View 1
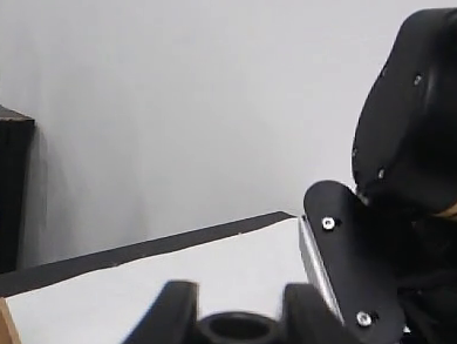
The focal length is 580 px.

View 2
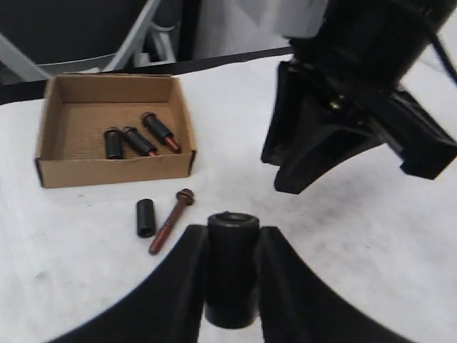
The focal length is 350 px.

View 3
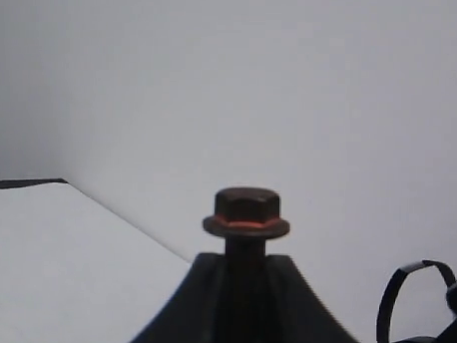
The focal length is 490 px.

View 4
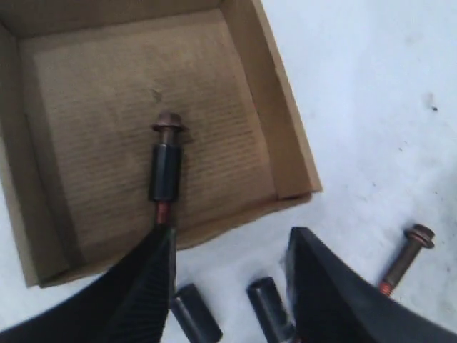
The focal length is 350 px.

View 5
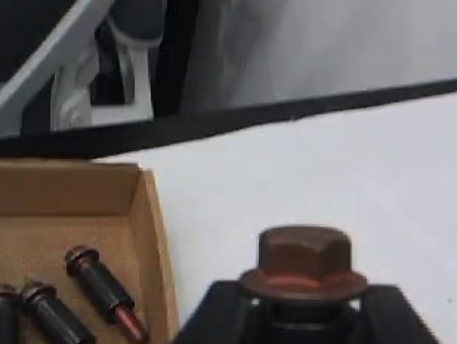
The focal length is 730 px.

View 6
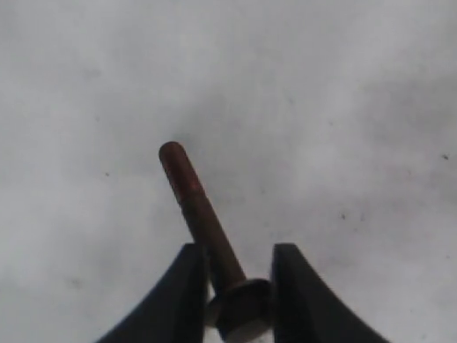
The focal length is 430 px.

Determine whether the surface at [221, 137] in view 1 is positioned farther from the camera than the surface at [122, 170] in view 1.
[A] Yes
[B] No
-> B
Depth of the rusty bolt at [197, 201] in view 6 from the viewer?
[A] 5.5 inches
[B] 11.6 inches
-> A
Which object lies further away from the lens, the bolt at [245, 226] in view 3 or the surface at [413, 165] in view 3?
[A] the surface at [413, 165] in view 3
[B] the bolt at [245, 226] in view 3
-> A
